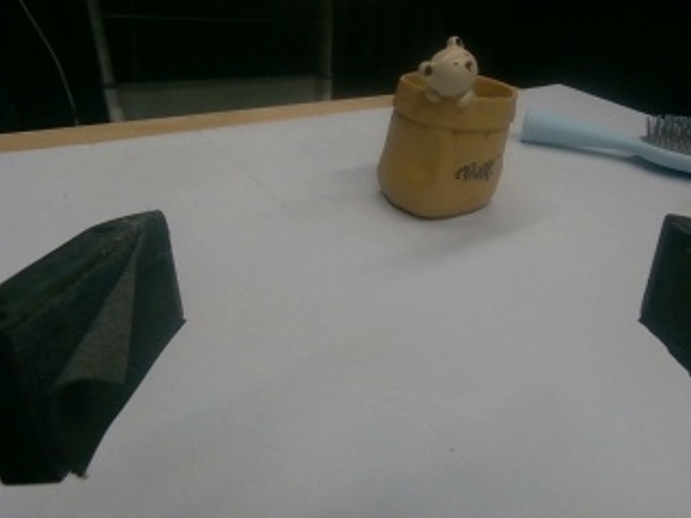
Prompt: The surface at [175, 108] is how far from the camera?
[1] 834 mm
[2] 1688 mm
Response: [2]

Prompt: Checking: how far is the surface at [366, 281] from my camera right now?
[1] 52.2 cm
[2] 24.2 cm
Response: [2]

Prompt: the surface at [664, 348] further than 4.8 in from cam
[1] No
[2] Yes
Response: [2]

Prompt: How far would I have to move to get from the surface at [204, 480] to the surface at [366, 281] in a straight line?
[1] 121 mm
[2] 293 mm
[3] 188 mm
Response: [1]

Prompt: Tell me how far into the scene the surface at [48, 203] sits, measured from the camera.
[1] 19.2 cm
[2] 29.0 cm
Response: [2]

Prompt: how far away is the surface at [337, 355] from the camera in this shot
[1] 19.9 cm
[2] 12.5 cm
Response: [1]

